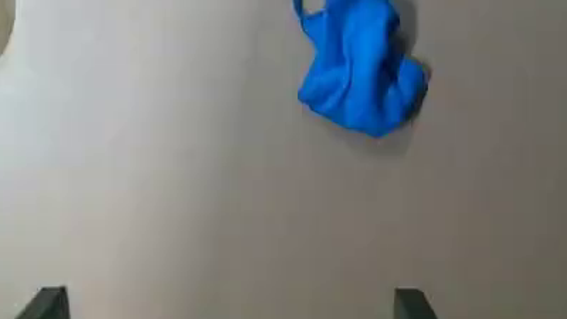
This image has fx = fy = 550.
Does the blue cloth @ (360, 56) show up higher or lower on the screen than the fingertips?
Higher
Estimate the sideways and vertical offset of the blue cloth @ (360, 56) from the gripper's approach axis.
Right by 10.0 centimetres; up by 5.4 centimetres
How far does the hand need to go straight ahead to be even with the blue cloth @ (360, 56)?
39.3 centimetres
